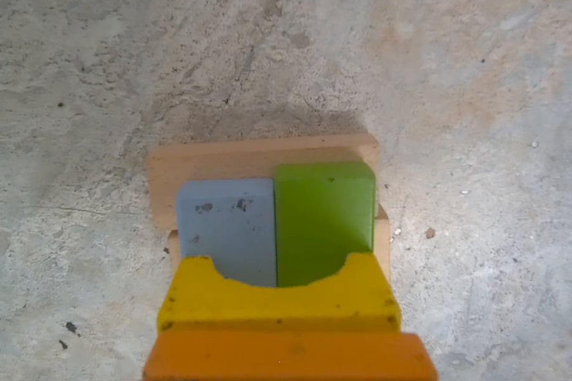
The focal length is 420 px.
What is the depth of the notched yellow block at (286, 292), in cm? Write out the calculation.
Actual size ~ 5.6 cm
Edge pixels: (167, 294), (391, 292)
Size in the image = sqrt((391 - 167)**2 + (294 - 292)**2) = 224 px
Distance = focal length * actual size / size in the image = 420 * 5.6 / 224 = 10.5 cm
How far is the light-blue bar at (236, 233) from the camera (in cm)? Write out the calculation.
Actual size ~ 2.9 cm
Edge pixels: (179, 235), (276, 232)
Size in the image = sqrt((276 - 179)**2 + (235 - 232)**2) = 97 px
Distance = focal length * actual size / size in the image = 420 * 2.9 / 97 = 12.6 cm
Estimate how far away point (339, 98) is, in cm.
14.4
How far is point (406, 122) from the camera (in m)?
0.147
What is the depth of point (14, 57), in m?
0.139
